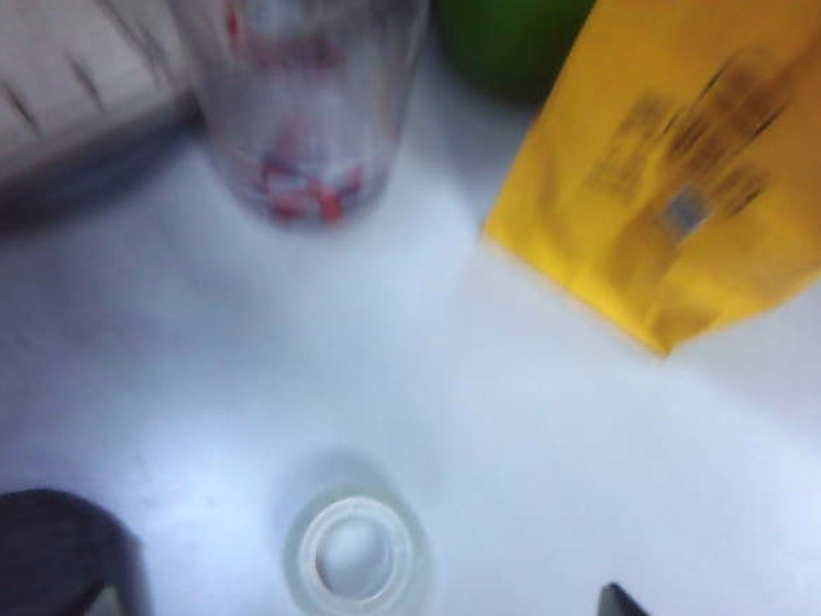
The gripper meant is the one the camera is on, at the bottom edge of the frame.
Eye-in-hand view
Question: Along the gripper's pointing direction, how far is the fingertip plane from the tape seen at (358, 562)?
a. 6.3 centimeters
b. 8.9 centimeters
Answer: b.

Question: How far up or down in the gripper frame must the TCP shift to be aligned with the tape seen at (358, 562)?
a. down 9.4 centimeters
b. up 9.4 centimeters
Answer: a.

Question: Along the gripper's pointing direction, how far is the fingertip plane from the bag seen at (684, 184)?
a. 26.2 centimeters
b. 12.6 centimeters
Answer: b.

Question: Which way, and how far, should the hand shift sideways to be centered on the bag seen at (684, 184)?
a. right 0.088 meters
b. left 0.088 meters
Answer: a.

